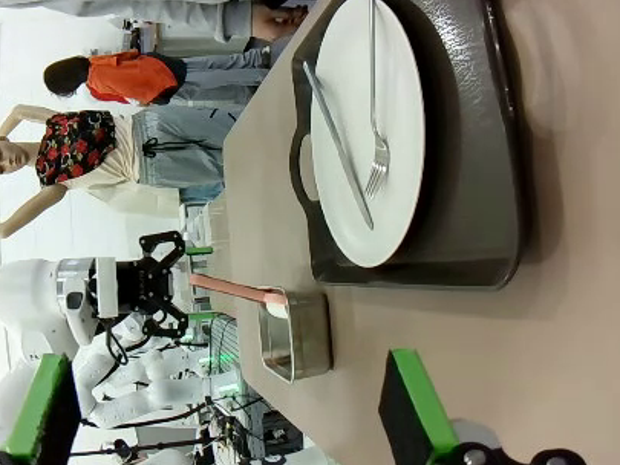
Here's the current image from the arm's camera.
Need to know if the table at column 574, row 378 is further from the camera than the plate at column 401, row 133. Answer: nope
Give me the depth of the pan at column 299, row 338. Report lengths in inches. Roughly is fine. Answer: 27 in
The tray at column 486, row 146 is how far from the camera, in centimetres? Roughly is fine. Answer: 38 cm
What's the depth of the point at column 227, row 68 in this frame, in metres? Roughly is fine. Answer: 4.23 m
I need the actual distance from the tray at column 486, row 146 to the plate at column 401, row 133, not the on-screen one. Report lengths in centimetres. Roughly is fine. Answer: 10 cm
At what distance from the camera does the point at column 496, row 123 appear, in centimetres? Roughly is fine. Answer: 36 cm
